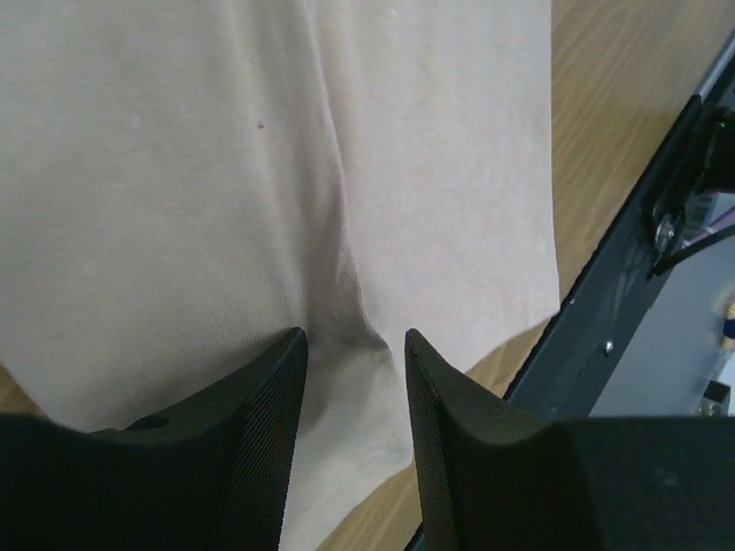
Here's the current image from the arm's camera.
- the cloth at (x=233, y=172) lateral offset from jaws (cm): left by 3.3
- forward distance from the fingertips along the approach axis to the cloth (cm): 2.4
